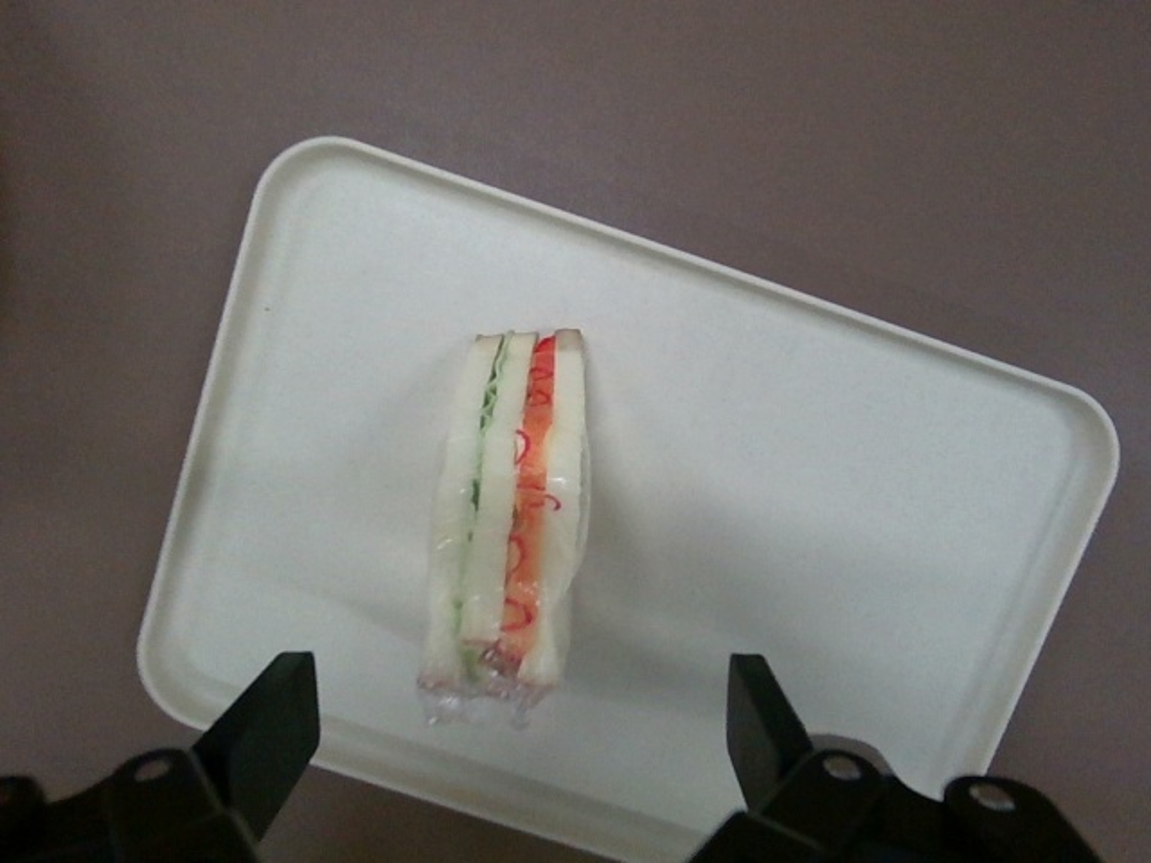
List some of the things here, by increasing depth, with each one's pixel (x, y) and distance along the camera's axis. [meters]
- wrapped sandwich: [509, 527]; 0.235 m
- white plastic tray: [898, 522]; 0.308 m

